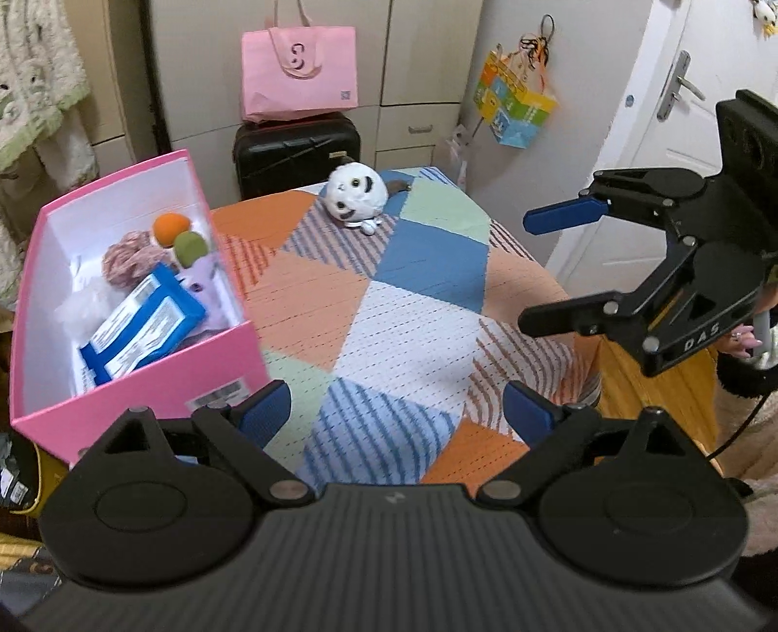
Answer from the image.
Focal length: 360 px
The z-distance from the camera to the white plush owl located at (355,198) is 41.3 cm.
Edge to edge, the white plush owl located at (355,198) spans 7.5 cm.
The depth of the pink shoebox located at (176,391) is 20.7 cm.
